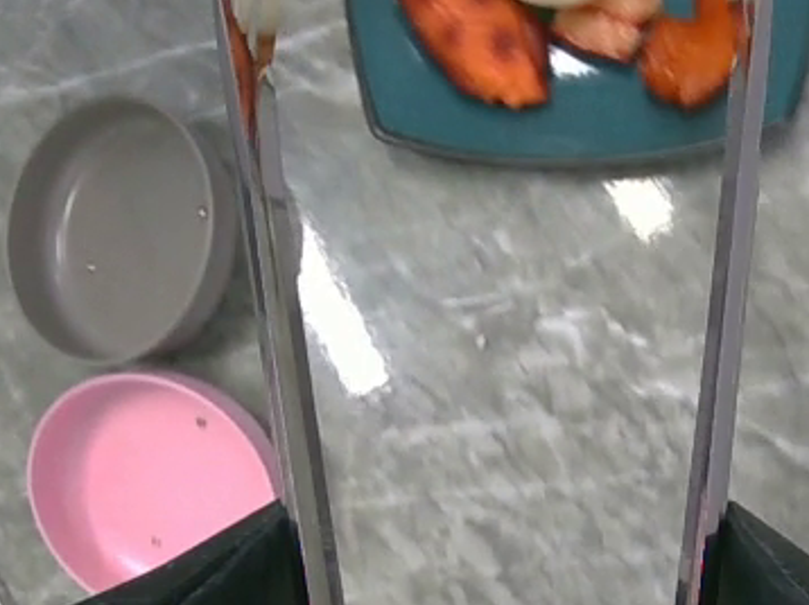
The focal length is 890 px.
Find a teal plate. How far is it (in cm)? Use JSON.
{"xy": [597, 118], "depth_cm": 35.0}
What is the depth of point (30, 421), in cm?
40.7
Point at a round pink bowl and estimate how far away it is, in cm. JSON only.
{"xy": [145, 461], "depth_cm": 38.9}
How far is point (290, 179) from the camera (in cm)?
38.4
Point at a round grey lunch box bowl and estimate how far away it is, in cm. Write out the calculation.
Pixel: (120, 217)
Endpoints: (63, 351), (177, 123)
Apparent size = sqrt((177 - 63)^2 + (351 - 123)^2) = 255 px
Real size ≈ 10.9 cm
Depth = focal length * real size / apparent size = 890 * 10.9 / 255 = 38.0 cm
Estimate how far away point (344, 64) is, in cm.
37.7
